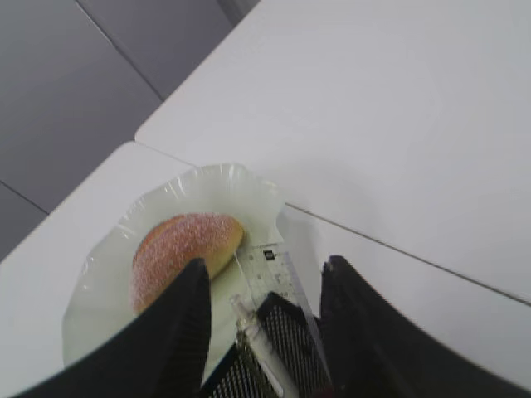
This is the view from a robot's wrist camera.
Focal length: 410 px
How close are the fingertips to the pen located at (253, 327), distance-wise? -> The pen located at (253, 327) is located 8.3 cm from the end effector's fingertips.
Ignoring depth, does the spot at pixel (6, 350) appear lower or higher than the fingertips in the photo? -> The spot at pixel (6, 350) is lower in the photo.
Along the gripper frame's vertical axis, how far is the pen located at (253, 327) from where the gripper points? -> In the gripper's own frame, the vertical correction needed to align with the pen located at (253, 327) is 6.8 cm down.
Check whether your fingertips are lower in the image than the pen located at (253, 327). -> No.
